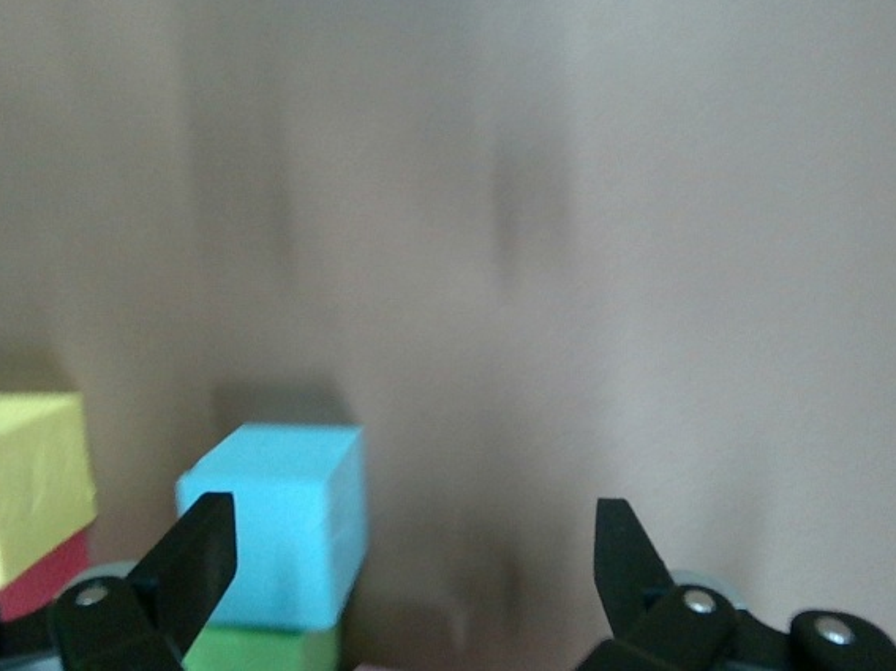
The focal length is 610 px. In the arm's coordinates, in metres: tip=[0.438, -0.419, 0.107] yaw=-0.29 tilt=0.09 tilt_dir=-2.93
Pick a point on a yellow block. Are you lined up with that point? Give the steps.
Yellow block: at (19, 490)
Going straight down, the gripper lands at: (452, 402)
Error right in the image ≈ -0.181 m
Error up in the image ≈ -0.026 m
Image right, in the arm's axes = (cos(yaw), sin(yaw)) = (cos(-0.29), sin(-0.29)) = (0.958, -0.286)
Image up, in the arm's axes = (-sin(yaw), cos(yaw)) = (0.286, 0.958)
Move = error right * image right + error up * image up = -0.181 * (0.958, -0.286) + (-0.026) * (0.286, 0.958) = (-0.181, 0.027) m
New position = tip + move = (0.438, -0.419) + (-0.181, 0.027) = (0.257, -0.392) m
Length of the move = sqrt((-0.181)^2 + 0.027^2) = 0.183 m
Lined up (within 0.02 m)? 0.183 >= 0.02, so no
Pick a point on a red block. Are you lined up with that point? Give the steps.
Red block: at (65, 561)
Going straight down, the gripper lands at: (452, 402)
Error right in the image ≈ -0.187 m
Error up in the image ≈ -0.074 m
Image right, in the arm's axes = (cos(yaw), sin(yaw)) = (cos(-0.29), sin(-0.29)) = (0.958, -0.286)
Image up, in the arm's axes = (-sin(yaw), cos(yaw)) = (0.286, 0.958)
Move = error right * image right + error up * image up = -0.187 * (0.958, -0.286) + (-0.074) * (0.286, 0.958) = (-0.200, -0.017) m
New position = tip + move = (0.438, -0.419) + (-0.200, -0.017) = (0.238, -0.436) m
Length of the move = sqrt((-0.200)^2 + (-0.017)^2) = 0.201 m
Lined up (within 0.02 m)? 0.201 >= 0.02, so no
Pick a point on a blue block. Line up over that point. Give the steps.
Blue block: at (294, 477)
Going straight down, the gripper lands at: (452, 402)
Error right in the image ≈ -0.057 m
Error up in the image ≈ -0.014 m
Image right, in the arm's axes = (cos(yaw), sin(yaw)) = (cos(-0.29), sin(-0.29)) = (0.958, -0.286)
Image up, in the arm's axes = (-sin(yaw), cos(yaw)) = (0.286, 0.958)
Move = error right * image right + error up * image up = -0.057 * (0.958, -0.286) + (-0.014) * (0.286, 0.958) = (-0.059, 0.003) m
New position = tip + move = (0.438, -0.419) + (-0.059, 0.003) = (0.379, -0.416) m
Length of the move = sqrt((-0.059)^2 + 0.003^2) = 0.059 m
Lined up before moving (within 0.02 m)? 0.059 >= 0.02, so no
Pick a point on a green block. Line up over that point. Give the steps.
Green block: at (223, 648)
Going straight down, the gripper lands at: (452, 402)
Error right in the image ≈ -0.087 m
Error up in the image ≈ -0.080 m
Image right, in the arm's axes = (cos(yaw), sin(yaw)) = (cos(-0.29), sin(-0.29)) = (0.958, -0.286)
Image up, in the arm's axes = (-sin(yaw), cos(yaw)) = (0.286, 0.958)
Move = error right * image right + error up * image up = -0.087 * (0.958, -0.286) + (-0.080) * (0.286, 0.958) = (-0.106, -0.052) m
New position = tip + move = (0.438, -0.419) + (-0.106, -0.052) = (0.332, -0.471) m
Length of the move = sqrt((-0.106)^2 + (-0.052)^2) = 0.118 m
Lined up before moving (within 0.02 m)? 0.118 >= 0.02, so no
